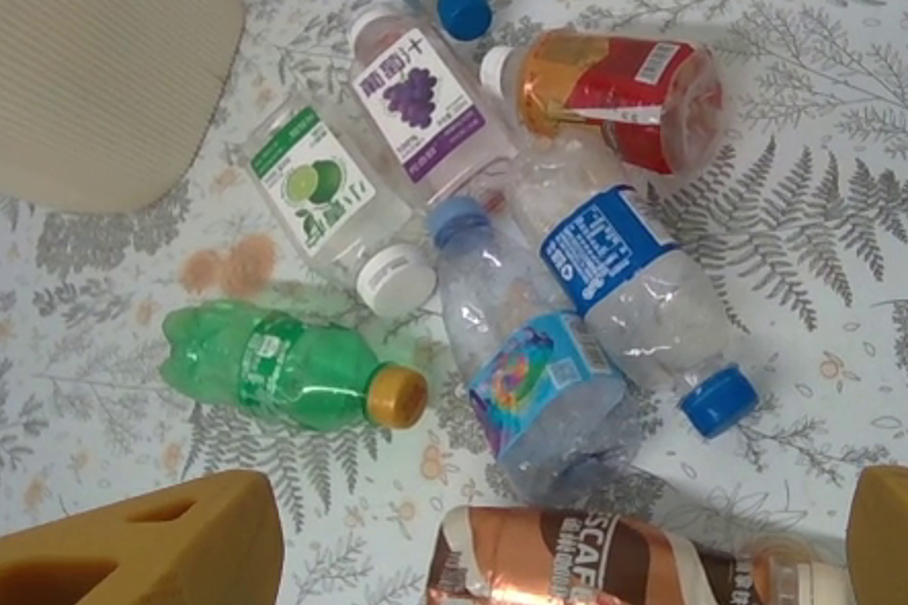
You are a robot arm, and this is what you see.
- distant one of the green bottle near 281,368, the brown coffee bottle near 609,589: green bottle
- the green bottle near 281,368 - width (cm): 5.0
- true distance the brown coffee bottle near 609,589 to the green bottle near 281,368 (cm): 19.7
